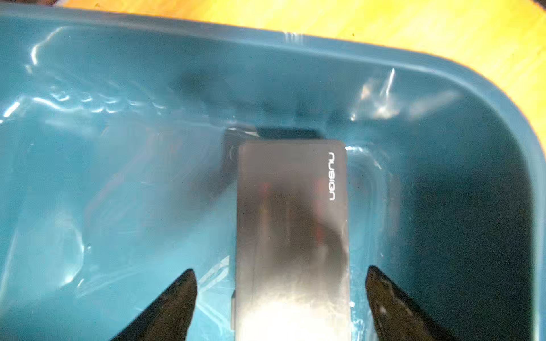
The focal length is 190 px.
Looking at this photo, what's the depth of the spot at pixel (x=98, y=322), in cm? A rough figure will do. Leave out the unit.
14

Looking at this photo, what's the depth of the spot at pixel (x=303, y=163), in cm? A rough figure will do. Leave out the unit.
10

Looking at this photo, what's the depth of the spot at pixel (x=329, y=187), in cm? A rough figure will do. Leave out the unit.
10

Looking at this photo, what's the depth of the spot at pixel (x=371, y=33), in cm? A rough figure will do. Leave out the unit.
15

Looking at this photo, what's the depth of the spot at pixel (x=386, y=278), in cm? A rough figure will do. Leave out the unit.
9

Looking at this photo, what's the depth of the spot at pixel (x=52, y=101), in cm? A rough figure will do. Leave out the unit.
14

